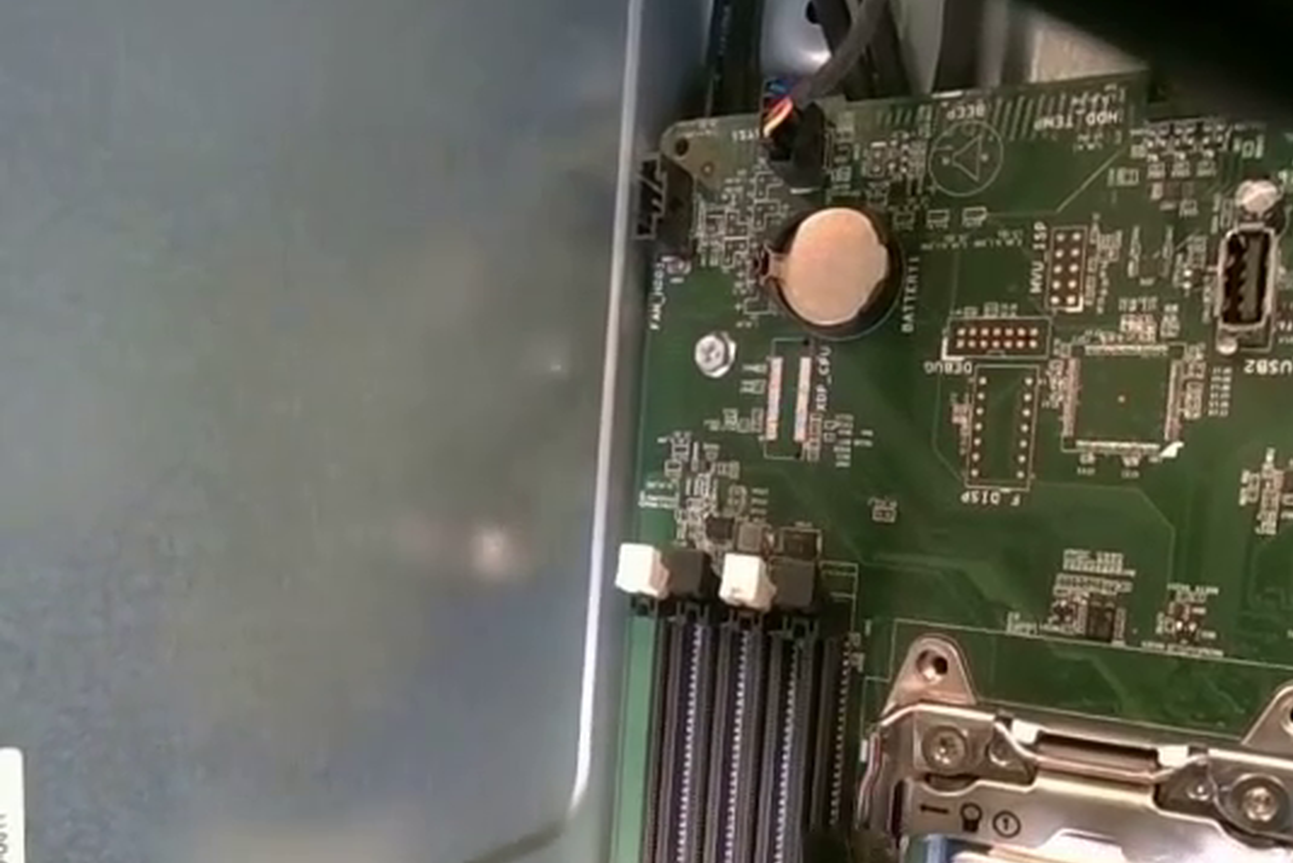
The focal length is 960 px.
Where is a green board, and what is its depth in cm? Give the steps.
Pixel: (1274, 508)
Edges: (971, 664), (1280, 131)
Span in the image = √((1280 − 971)² + (664 − 131)²) = 616 px
Real span ≈ 9.1 cm
Distance from the camera = focal length × real span ÷ span in the image = 960 × 9.1 ÷ 616 = 14.2 cm
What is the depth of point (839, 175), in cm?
16.4
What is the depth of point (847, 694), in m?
0.168
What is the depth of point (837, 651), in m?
0.165
